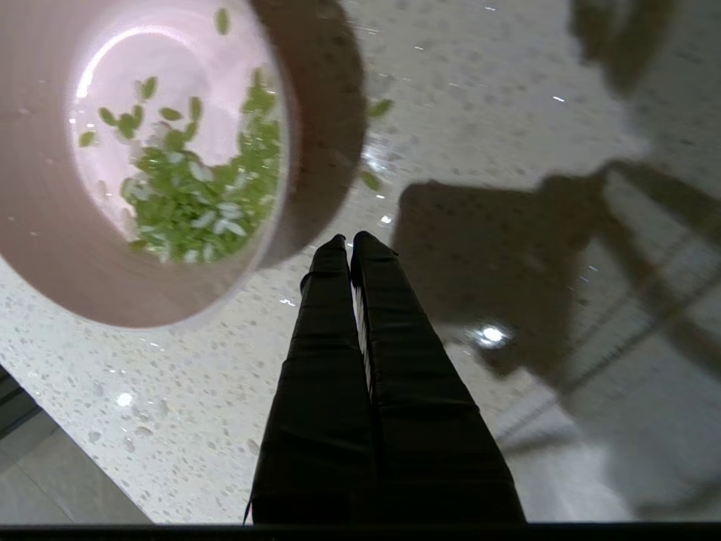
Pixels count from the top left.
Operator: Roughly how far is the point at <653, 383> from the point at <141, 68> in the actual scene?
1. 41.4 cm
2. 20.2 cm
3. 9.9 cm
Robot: 2
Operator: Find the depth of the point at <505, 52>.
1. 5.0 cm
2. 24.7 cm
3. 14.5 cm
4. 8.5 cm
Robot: 3
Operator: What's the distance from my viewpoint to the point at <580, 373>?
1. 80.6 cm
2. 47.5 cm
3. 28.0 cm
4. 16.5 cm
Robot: 4
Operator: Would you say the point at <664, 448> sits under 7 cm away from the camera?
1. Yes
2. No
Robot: 2
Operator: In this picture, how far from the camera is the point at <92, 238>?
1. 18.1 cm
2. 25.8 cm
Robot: 1
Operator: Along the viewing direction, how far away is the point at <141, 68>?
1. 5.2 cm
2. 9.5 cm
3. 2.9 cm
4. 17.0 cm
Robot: 4
